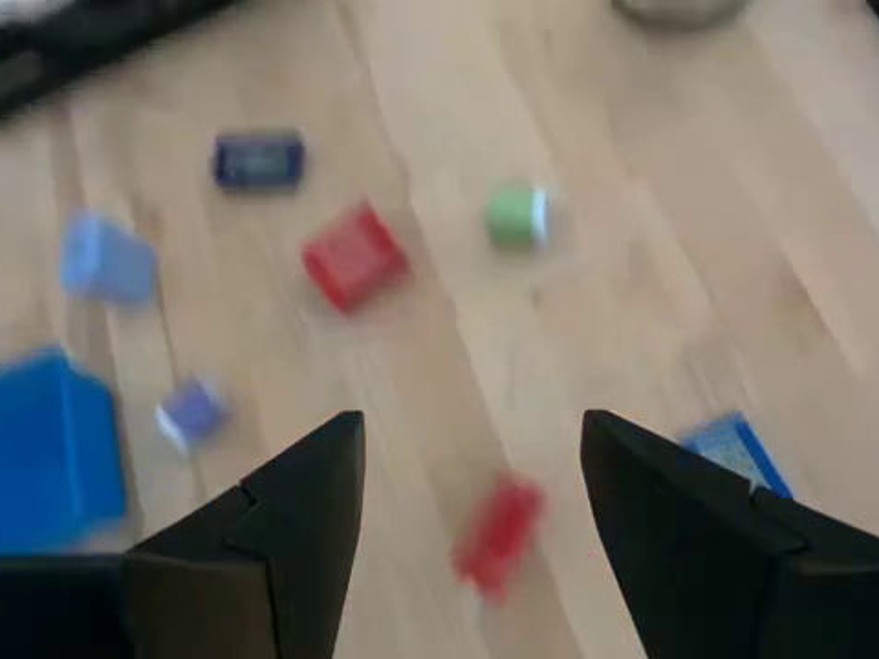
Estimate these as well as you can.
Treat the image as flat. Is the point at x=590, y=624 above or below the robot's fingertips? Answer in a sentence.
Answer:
In the image, the point at x=590, y=624 is below the robot's fingertips.
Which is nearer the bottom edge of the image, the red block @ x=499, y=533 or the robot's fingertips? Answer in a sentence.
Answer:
The red block @ x=499, y=533 is nearer the bottom of the image than the robot's fingertips.
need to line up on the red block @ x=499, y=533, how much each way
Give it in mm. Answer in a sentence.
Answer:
Move 31 millimetres right and 144 millimetres down to align with the red block @ x=499, y=533.
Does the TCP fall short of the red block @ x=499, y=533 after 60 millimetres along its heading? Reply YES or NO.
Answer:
YES
